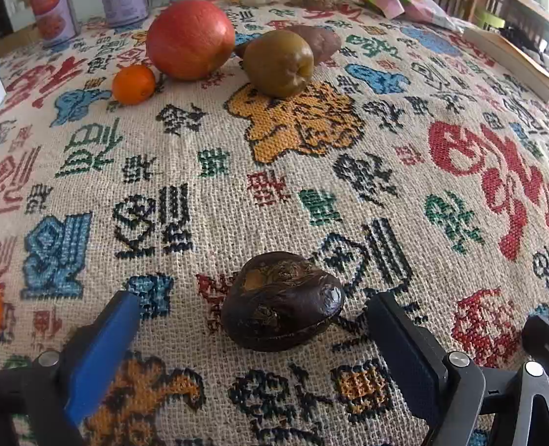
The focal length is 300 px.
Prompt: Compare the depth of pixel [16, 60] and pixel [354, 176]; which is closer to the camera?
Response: Pixel [354, 176].

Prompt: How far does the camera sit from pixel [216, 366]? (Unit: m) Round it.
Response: 0.10 m.

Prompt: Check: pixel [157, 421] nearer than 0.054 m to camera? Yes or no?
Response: No.

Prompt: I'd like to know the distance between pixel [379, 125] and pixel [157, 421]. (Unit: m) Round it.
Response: 0.21 m.

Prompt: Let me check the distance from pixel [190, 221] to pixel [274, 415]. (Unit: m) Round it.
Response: 0.09 m.

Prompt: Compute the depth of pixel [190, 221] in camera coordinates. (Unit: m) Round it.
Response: 0.14 m.

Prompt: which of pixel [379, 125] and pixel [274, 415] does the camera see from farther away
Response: Pixel [379, 125].

